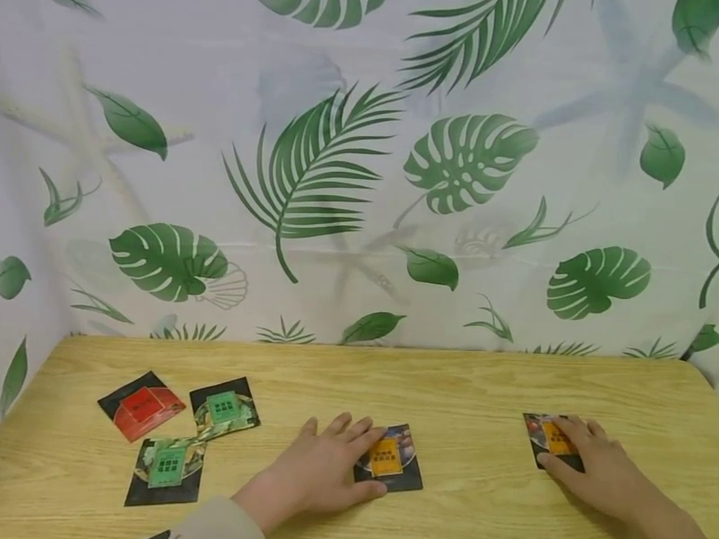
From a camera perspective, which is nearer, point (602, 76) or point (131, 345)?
point (602, 76)

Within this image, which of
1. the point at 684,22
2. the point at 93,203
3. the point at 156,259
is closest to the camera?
the point at 684,22

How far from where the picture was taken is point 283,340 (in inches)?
28.60

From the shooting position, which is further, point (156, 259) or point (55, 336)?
point (55, 336)

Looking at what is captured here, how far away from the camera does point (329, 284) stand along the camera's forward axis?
645 mm

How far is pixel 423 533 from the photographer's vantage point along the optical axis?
50.7 cm

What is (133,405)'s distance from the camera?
2.019 feet

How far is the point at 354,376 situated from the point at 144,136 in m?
0.438

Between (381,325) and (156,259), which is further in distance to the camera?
(381,325)

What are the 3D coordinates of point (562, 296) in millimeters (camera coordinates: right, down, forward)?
(286, 43, 653)

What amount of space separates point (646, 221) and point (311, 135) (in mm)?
428

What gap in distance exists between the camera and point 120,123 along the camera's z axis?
0.483 m

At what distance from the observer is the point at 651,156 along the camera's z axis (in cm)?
52.3

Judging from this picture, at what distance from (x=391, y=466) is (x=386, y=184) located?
37.7cm

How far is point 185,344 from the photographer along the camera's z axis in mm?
717

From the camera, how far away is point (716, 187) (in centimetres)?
54.5

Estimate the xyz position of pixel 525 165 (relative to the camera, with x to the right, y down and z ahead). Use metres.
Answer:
(0.190, -0.132, 0.532)

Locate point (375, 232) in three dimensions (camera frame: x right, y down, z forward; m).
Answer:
(0.020, -0.051, 0.584)

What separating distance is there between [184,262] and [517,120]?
44.8cm

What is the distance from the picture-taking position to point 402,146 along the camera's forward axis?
1.649ft

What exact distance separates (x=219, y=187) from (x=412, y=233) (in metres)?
0.243

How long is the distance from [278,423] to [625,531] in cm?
43.0

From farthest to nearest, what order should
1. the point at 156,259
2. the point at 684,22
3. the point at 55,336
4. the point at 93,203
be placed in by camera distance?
the point at 55,336 → the point at 156,259 → the point at 93,203 → the point at 684,22
